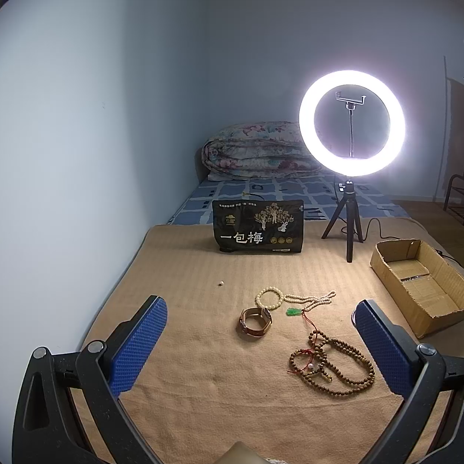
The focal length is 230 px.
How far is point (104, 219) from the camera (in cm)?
47.2
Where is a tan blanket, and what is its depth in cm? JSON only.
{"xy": [209, 387], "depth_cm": 28.7}
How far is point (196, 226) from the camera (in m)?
0.749
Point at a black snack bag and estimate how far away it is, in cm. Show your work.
Position in the image: (242, 223)
Endpoints: (213, 225), (303, 226)
Size in pixels = √((303 - 213)² + (226 - 225)²) = 90 px
Physical size ≈ 23.6 cm
Depth = focal length · physical size / size in pixels = 230 · 23.6 / 90 = 60.3 cm
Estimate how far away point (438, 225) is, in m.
1.418
